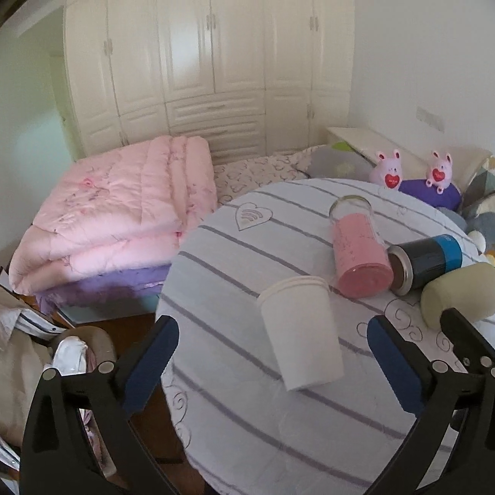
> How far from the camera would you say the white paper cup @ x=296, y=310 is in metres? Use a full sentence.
From the look of it, the white paper cup @ x=296, y=310 is 0.201 m from the camera.
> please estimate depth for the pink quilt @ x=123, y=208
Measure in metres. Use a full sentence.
The distance between the lens and the pink quilt @ x=123, y=208 is 0.688 m.
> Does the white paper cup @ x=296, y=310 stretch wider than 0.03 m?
yes
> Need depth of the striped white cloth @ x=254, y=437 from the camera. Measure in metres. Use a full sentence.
In this image, the depth of the striped white cloth @ x=254, y=437 is roughly 0.159 m.
